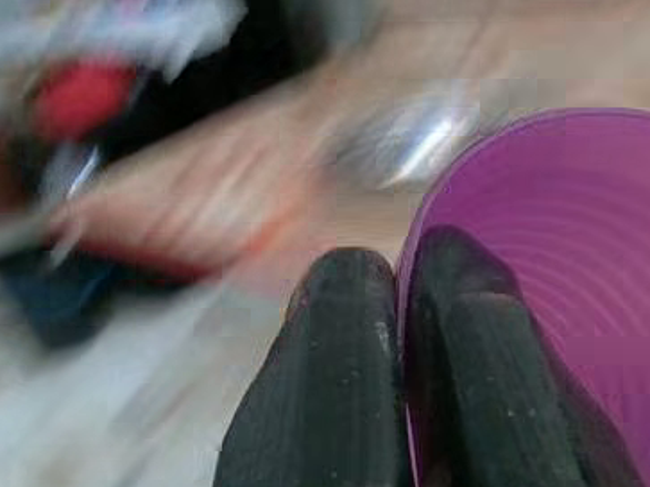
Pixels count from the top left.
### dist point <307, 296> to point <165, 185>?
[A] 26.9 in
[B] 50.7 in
[A] 26.9 in

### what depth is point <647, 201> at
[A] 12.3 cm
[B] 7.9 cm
[A] 12.3 cm

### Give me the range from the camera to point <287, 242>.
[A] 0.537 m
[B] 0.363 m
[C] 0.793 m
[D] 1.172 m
[A] 0.537 m

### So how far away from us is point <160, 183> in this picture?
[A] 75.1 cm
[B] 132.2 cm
[A] 75.1 cm

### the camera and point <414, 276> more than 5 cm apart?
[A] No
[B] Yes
[B] Yes

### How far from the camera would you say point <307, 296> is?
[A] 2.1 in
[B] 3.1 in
[B] 3.1 in

